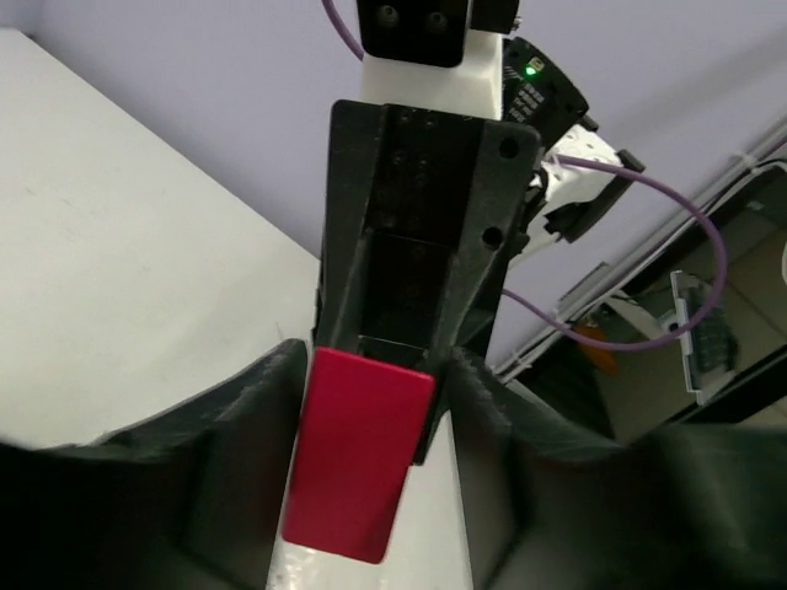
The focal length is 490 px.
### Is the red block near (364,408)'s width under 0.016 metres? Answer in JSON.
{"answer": false}

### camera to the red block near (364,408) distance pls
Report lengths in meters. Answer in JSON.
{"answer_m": 0.119}

